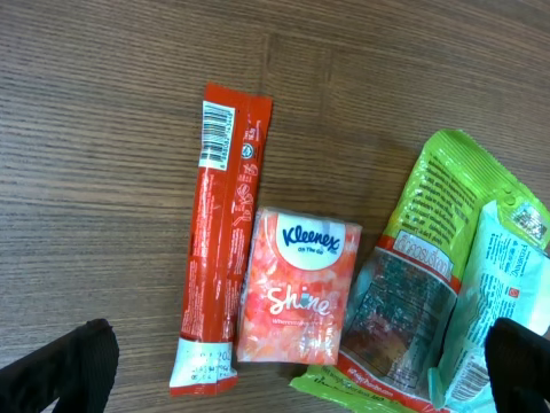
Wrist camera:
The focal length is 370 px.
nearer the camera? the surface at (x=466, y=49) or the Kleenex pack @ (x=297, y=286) The Kleenex pack @ (x=297, y=286).
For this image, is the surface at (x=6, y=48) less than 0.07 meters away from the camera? No.
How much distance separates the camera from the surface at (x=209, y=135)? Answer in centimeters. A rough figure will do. ~19 centimeters.
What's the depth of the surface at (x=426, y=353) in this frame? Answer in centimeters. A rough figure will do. ~20 centimeters.
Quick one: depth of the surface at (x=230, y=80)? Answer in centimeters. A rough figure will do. ~19 centimeters.
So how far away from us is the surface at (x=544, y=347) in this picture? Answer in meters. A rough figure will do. ~0.07 meters.
